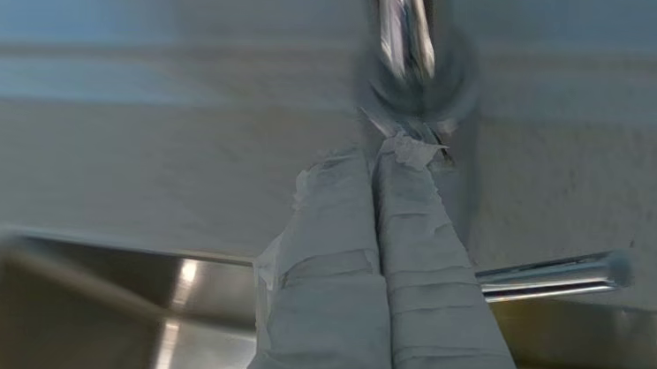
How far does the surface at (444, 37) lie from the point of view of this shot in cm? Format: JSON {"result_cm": 17.6}
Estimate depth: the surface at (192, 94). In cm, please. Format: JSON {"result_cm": 34.3}
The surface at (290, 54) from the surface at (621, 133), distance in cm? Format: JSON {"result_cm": 17.5}
